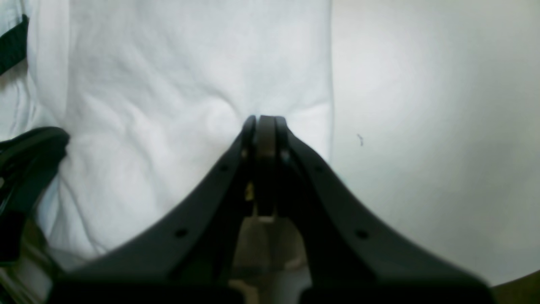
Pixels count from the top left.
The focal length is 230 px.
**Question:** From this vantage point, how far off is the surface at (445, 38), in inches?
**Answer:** 4.6 in.

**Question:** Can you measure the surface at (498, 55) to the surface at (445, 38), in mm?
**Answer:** 27 mm.

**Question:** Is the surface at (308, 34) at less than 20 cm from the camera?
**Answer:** Yes.

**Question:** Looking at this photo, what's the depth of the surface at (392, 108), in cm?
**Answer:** 12.7 cm.

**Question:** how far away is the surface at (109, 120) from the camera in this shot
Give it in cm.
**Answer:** 14.5 cm.

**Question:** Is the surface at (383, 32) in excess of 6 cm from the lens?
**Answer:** Yes.

